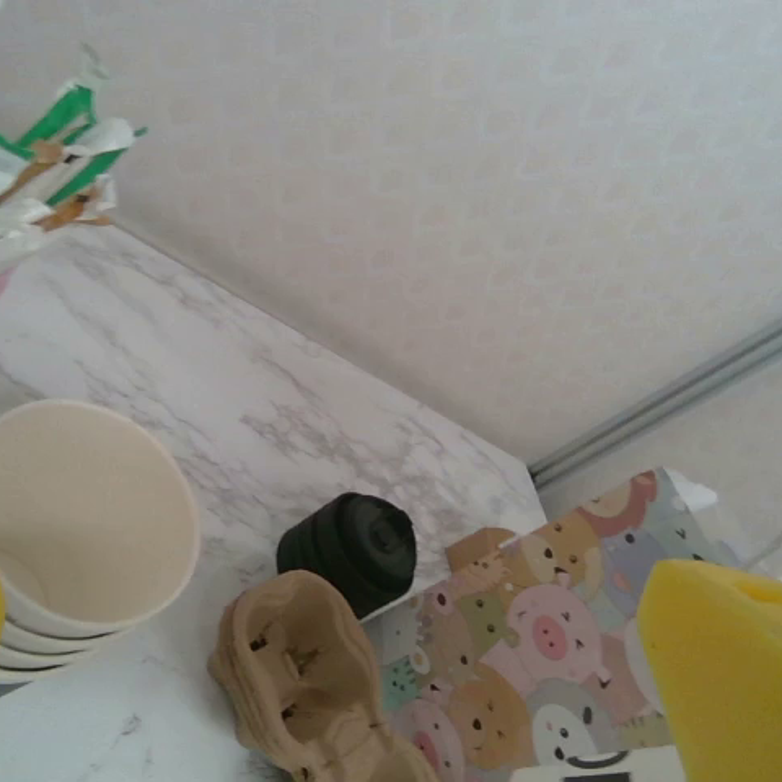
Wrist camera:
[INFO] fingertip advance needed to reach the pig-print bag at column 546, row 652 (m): 0.20
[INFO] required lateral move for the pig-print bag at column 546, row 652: right
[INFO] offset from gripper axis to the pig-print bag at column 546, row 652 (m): right 0.14, down 0.27
